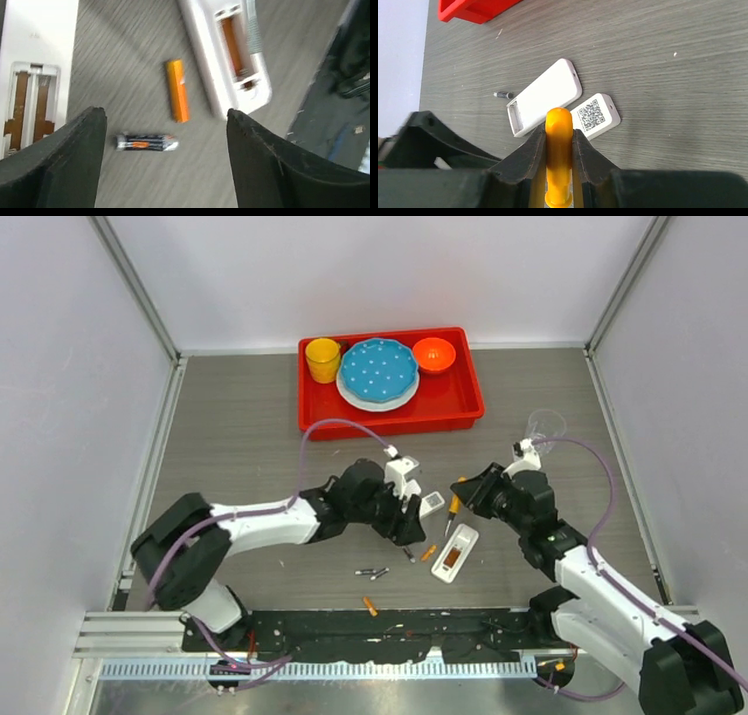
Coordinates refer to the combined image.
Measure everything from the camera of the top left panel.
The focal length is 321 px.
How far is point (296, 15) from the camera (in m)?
0.28
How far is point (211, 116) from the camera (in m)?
0.24
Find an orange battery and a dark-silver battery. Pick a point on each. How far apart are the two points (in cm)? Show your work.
Orange battery: pixel (177, 91), depth ≈ 21.6 cm
Dark-silver battery: pixel (147, 142), depth ≈ 20.5 cm
Gap in the image plane ≈ 3.7 cm
Depth gap = 21.6 − 20.5 = 1.1 cm
Distance = √(gap in the image plane² + depth gap²) = √(3.7² + 1.1²) = 3.9 cm
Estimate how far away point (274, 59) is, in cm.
26.8
